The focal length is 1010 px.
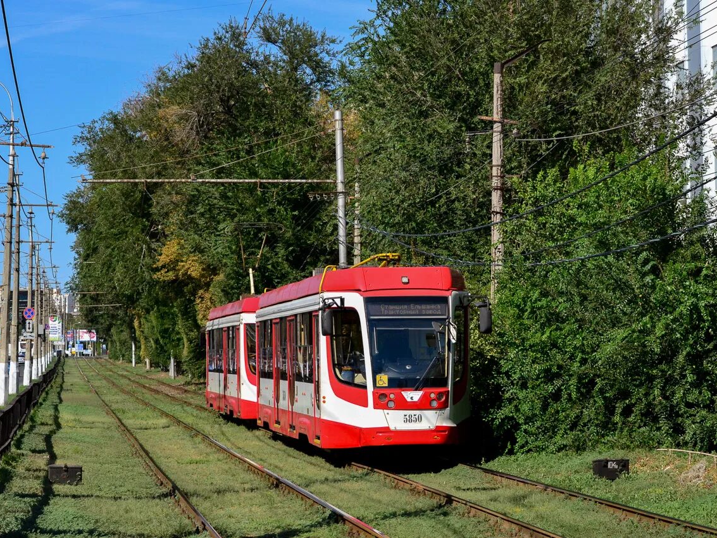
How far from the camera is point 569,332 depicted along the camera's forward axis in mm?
17099

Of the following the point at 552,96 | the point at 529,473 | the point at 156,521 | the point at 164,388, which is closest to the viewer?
the point at 156,521

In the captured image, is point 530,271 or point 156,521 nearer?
point 156,521

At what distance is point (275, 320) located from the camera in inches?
827

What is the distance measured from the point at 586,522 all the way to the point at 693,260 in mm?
7139

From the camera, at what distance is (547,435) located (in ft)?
57.1

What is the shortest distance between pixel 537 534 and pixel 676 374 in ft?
21.9

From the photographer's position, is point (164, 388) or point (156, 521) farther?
point (164, 388)

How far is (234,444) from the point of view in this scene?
22.2 metres

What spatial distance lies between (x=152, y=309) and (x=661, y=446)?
53.0m

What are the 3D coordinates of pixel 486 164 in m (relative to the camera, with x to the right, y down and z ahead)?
(3.66, -2.98, 28.80)

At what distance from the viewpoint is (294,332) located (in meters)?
19.1

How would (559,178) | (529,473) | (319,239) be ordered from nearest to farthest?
(529,473) → (559,178) → (319,239)

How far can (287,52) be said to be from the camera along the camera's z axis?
175ft

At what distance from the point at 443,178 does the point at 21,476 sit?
57.9 feet

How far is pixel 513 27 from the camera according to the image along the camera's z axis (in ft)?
101

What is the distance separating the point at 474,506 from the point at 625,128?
2012 cm

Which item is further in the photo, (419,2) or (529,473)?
(419,2)

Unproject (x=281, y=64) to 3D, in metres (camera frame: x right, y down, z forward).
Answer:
(-3.98, -10.51, 51.92)

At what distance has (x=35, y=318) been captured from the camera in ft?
182

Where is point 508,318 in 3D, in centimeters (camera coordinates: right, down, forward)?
(274, 91, 1846)

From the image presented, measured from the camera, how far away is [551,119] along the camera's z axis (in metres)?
31.3

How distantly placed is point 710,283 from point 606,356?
6.50 ft
